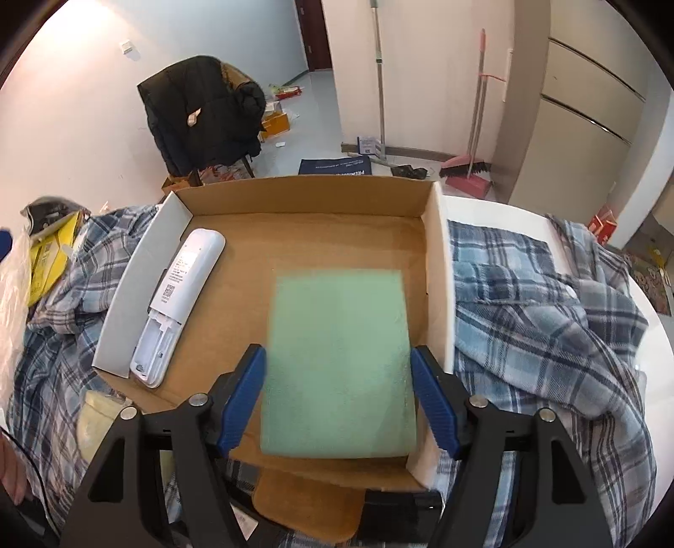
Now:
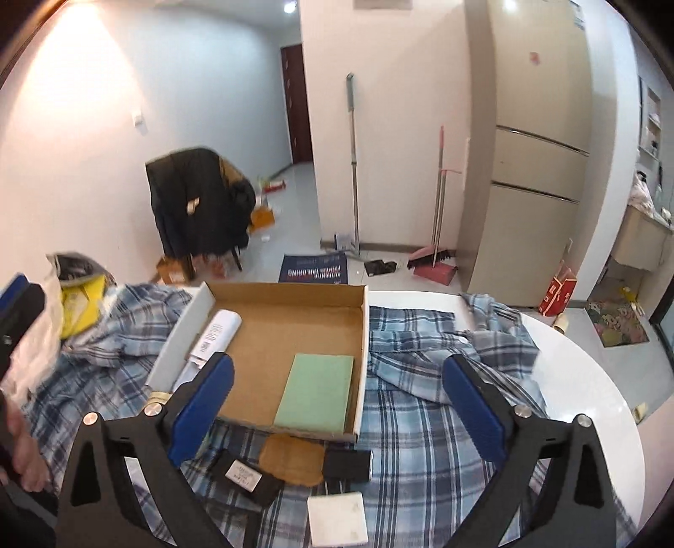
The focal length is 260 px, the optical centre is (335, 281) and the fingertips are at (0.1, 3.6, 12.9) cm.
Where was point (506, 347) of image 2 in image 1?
[621, 315]
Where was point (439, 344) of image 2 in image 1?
[544, 295]
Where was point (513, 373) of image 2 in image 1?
[624, 356]
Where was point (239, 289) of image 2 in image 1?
[224, 194]
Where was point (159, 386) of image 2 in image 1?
[111, 362]
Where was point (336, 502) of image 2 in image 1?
out of view
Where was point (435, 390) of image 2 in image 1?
[537, 377]
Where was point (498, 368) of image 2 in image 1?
[611, 346]
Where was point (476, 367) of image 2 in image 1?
[595, 345]
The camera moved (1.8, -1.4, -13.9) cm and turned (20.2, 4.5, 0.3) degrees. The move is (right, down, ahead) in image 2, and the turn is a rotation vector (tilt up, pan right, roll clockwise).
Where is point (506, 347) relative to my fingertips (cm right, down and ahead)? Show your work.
In image 1: (621, 315)
Lens distortion: too large to triangulate
Depth by eye ~ 24.3 cm
Right of the camera ~ 19.6 cm
Down from the camera ~ 7.6 cm
Offset = (right, down, depth) - fingertips = (19.6, 7.6, 24.3) - (0.1, 3.6, 12.9) = (19.5, 4.0, 11.4) cm
Between the fingers? no
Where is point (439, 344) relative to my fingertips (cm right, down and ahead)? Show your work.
In image 1: (544, 295)
Lens distortion: too large to triangulate
Depth by eye ~ 27.7 cm
Right of the camera ~ 12.0 cm
Down from the camera ~ 7.3 cm
Offset = (right, down, depth) - fingertips = (12.0, 7.3, 27.7) - (0.1, 3.6, 12.9) = (11.9, 3.7, 14.8) cm
Between the fingers? no
